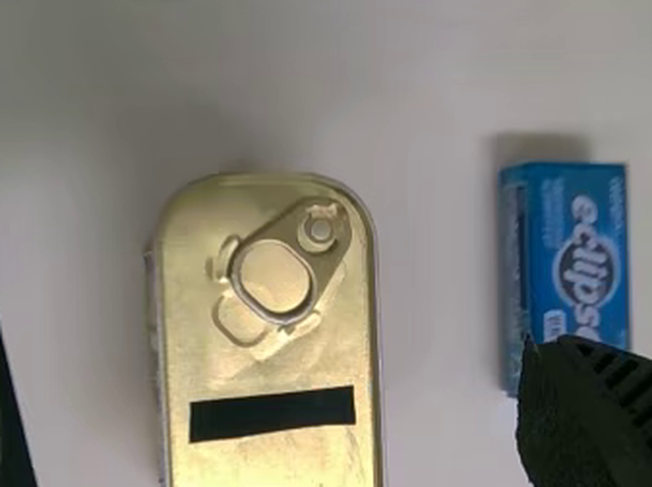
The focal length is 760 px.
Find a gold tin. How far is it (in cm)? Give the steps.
Pixel: (262, 259)
Endpoints: (157, 381), (378, 373)
Size in the image = √((378 − 157)² + (381 − 373)²) = 221 px
Actual size ≈ 5.4 cm
Distance = focal length × actual size / size in the image = 760 × 5.4 / 221 = 18.6 cm
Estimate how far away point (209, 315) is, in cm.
18.0
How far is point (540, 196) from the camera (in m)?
0.241
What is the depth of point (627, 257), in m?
0.250
